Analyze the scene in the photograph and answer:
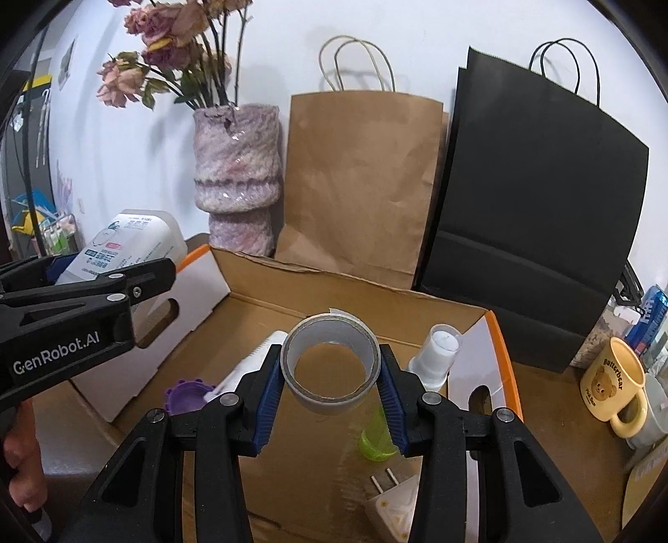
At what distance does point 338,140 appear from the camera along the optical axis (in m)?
0.274

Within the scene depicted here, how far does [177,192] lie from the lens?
48.8 centimetres

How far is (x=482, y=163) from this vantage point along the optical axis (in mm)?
185

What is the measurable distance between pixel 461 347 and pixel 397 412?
0.199 m

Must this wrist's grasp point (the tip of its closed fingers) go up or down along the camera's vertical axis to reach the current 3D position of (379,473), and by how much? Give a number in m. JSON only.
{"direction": "down", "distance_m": 0.105}

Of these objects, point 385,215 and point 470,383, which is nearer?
point 470,383

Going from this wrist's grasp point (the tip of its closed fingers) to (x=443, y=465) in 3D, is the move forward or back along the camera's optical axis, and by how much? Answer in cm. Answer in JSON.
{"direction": "back", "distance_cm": 8.5}

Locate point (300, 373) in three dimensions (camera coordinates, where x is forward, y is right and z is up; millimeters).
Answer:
(228, -28, -84)

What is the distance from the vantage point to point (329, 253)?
33.6 centimetres

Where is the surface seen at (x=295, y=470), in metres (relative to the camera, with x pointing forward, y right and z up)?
(0.150, -0.026, -0.137)

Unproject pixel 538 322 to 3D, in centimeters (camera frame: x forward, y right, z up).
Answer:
(22.1, 24.0, -4.5)

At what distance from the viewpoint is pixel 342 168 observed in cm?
28.4

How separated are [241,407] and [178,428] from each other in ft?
0.075

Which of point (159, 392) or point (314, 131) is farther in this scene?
point (314, 131)

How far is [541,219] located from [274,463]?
31.5 cm

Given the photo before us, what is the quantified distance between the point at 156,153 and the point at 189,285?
1.525 feet

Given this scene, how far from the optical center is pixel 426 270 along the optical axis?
255 millimetres

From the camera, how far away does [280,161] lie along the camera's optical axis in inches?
13.08

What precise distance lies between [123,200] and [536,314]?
1.027m

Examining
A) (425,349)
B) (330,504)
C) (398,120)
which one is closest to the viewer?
(425,349)

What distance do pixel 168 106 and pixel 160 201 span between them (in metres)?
0.244

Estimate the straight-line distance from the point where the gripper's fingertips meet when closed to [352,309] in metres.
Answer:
0.139

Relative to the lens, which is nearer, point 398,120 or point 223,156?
point 398,120

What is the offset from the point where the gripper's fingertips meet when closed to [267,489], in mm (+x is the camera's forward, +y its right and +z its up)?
(5, -45, -109)

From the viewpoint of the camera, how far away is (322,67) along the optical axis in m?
0.269

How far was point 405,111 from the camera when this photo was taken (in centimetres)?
22.8

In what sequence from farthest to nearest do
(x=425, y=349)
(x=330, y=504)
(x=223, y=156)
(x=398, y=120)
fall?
(x=223, y=156) > (x=398, y=120) > (x=330, y=504) > (x=425, y=349)
